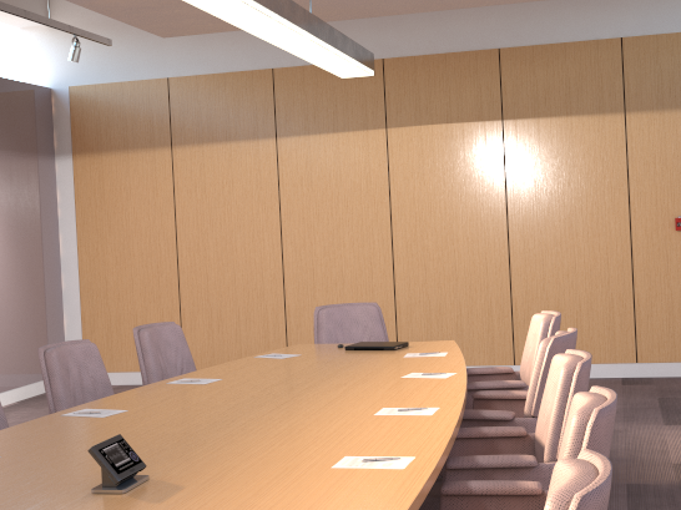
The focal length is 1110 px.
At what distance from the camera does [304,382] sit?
17.5 feet

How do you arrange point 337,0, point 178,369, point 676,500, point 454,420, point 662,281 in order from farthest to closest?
point 662,281 > point 337,0 > point 178,369 > point 676,500 > point 454,420

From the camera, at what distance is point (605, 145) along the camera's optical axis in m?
9.91

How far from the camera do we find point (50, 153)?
11.1 metres

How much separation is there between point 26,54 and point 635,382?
678cm

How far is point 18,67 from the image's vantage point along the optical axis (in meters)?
11.2

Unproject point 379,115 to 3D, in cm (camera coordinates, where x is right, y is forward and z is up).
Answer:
(37, 1040, 132)

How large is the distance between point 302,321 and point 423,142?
2064 mm

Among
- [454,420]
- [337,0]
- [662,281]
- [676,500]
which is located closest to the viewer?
[454,420]

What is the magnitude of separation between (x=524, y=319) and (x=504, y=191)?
1191mm

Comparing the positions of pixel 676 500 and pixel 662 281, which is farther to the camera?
pixel 662 281

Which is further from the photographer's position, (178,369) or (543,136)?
(543,136)

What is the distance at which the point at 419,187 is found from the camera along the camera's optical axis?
33.9 feet

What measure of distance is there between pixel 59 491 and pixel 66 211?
8.26 m

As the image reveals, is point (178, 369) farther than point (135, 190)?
No

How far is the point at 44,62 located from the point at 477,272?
487cm

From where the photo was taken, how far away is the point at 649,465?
21.3ft

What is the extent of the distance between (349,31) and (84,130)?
2.89m

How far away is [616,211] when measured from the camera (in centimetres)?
992

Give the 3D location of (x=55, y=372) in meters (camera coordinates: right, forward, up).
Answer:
(-1.44, 5.59, -0.59)

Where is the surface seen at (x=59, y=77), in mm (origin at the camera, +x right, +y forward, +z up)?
(-2858, 11189, 1800)

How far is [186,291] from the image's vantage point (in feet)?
35.9

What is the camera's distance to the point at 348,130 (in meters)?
10.5
